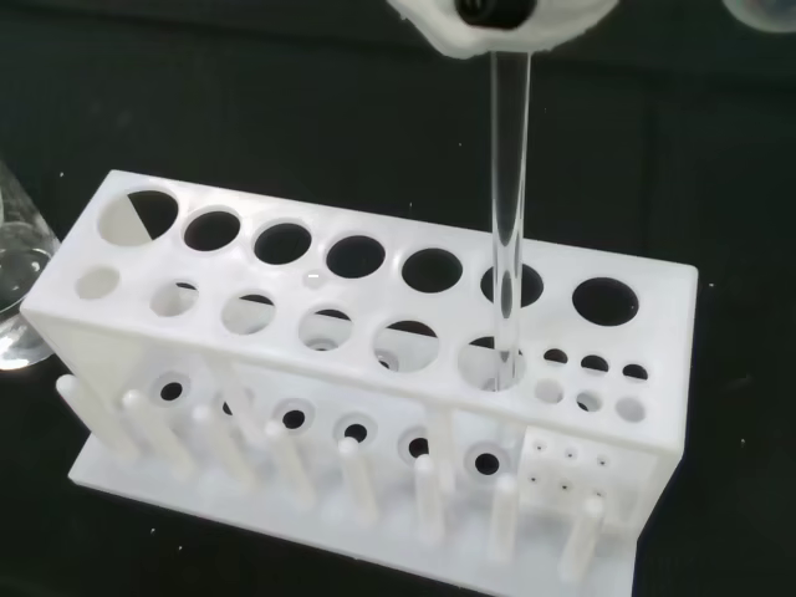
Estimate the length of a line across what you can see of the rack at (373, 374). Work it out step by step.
Physical span: about 22.8 cm
Edge pixels: (45, 338), (684, 445)
Apparent span = sqrt((684 - 45)^2 + (445 - 338)^2) = 648 px
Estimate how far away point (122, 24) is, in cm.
51.7
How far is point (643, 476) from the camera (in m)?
0.25
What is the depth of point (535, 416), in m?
0.23
